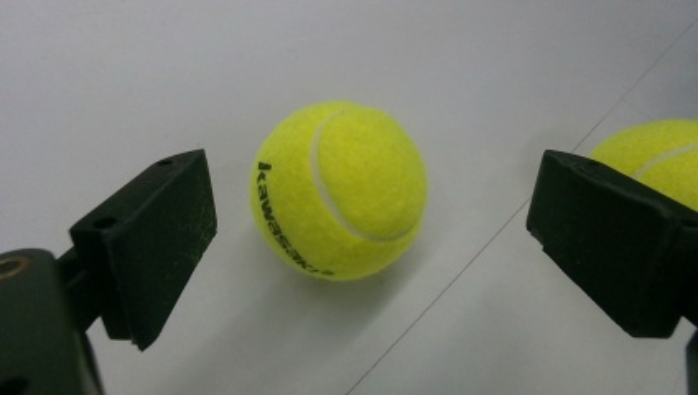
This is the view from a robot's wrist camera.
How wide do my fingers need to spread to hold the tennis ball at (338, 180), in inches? Probably around 2.3 inches.
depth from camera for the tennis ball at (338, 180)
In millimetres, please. Close to 106 millimetres.
